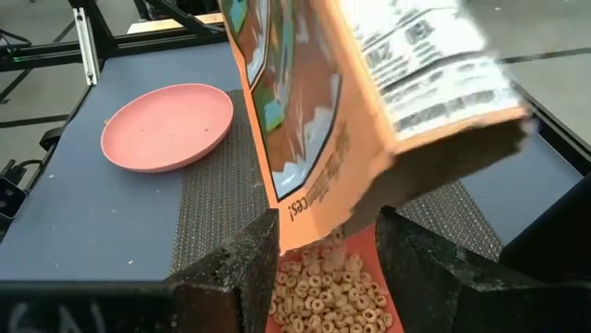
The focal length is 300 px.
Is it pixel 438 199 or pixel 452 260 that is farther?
pixel 438 199

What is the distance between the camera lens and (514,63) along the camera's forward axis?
2.023m

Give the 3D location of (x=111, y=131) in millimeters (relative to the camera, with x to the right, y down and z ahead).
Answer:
(-275, -53, 438)

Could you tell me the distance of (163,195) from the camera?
385mm

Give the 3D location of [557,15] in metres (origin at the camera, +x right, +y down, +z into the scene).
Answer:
(2.152, -1.257, 2.437)

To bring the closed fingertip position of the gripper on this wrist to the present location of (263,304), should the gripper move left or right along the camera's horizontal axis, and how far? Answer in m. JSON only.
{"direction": "left", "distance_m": 0.019}

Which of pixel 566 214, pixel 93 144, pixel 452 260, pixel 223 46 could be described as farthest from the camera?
pixel 223 46

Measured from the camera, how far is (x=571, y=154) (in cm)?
37.9

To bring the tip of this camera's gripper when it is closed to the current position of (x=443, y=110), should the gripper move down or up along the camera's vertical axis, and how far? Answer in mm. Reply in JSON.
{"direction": "up", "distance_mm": 33}

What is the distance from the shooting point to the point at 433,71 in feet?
0.260

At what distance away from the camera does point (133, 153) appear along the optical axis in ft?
1.414

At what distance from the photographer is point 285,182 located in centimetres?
22.8

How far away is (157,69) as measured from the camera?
60.6cm

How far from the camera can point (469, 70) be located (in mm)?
76

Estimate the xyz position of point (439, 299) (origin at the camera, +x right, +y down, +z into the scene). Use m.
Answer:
(0.032, 0.029, 0.066)

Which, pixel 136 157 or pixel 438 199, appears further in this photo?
pixel 136 157

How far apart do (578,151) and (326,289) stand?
367 millimetres

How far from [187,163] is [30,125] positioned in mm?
2269

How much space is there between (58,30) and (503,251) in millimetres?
3823

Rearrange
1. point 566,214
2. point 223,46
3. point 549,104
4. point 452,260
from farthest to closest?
point 549,104 → point 223,46 → point 566,214 → point 452,260

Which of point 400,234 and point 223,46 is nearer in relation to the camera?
point 400,234

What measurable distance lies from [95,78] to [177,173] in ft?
1.157

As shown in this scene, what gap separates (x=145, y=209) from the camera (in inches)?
14.67

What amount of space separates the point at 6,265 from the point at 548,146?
68.8 cm

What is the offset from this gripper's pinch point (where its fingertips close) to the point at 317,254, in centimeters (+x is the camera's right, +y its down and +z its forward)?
(1.0, 6.9, 19.0)

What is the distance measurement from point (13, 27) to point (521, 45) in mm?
4503

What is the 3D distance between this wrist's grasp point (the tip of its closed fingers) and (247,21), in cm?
22.5
